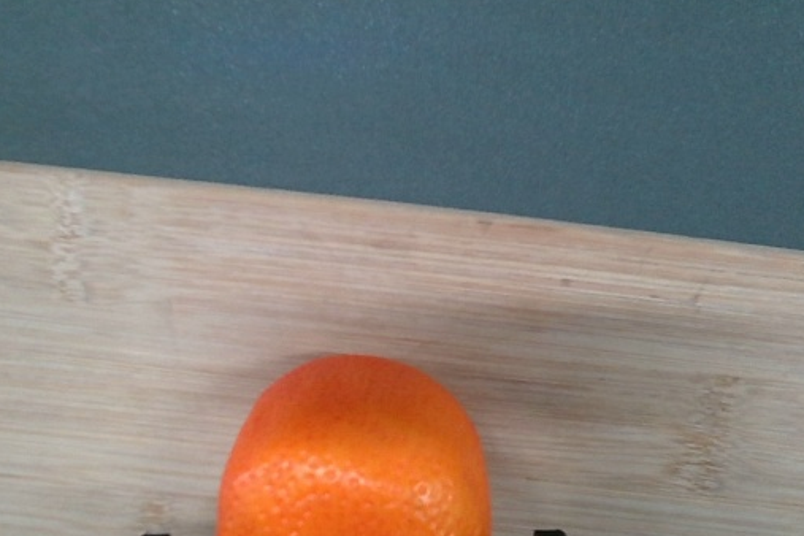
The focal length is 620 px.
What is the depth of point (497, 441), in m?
0.178
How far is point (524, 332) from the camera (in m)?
0.169
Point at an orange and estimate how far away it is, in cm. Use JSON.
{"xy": [356, 511], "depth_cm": 12.4}
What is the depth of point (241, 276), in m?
0.167
